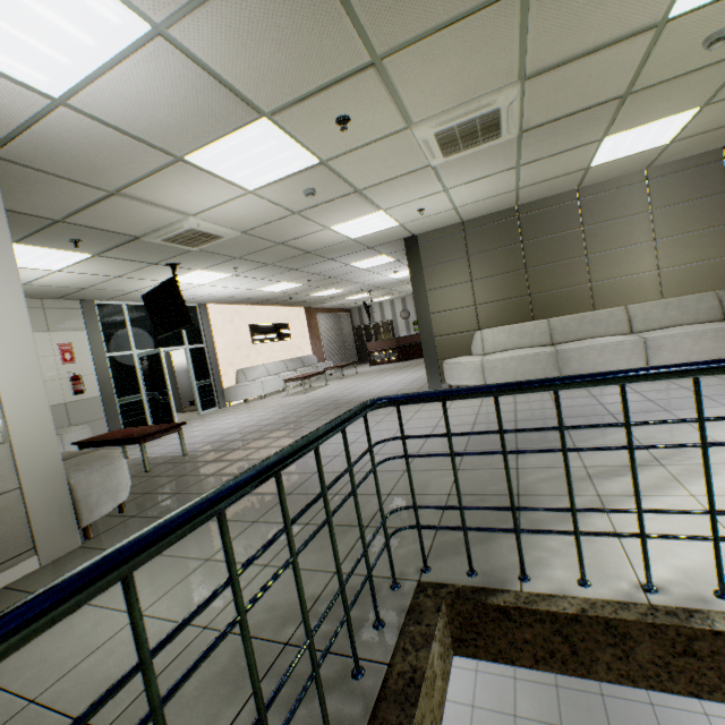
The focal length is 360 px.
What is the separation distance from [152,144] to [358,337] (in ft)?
59.4

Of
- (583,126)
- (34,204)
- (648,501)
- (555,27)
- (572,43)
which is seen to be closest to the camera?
(648,501)

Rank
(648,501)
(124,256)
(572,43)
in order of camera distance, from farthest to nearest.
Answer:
1. (124,256)
2. (572,43)
3. (648,501)

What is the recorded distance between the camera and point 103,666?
1711mm

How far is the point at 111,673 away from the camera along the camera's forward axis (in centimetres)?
166

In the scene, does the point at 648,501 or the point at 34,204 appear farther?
the point at 34,204

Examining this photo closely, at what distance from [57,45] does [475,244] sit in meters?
6.50

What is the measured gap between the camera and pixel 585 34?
2754mm

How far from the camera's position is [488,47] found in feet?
8.88

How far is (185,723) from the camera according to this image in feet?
4.48

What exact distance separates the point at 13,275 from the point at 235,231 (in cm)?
302

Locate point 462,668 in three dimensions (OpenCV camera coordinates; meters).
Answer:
(1.42, 4.33, 5.12)

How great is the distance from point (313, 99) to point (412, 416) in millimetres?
4226

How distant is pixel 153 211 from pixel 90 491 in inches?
126

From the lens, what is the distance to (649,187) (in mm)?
6059

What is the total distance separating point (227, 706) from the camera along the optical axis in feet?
4.60

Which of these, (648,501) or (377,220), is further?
(377,220)

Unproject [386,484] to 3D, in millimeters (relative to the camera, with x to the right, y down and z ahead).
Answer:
(218, 1090, 3244)

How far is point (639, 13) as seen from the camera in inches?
104

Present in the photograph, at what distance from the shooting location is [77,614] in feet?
7.04

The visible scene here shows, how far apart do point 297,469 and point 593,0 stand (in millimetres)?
4620

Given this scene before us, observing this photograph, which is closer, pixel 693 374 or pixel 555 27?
pixel 693 374

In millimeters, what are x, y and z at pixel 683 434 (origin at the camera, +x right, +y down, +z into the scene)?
(2819, 631, 3182)
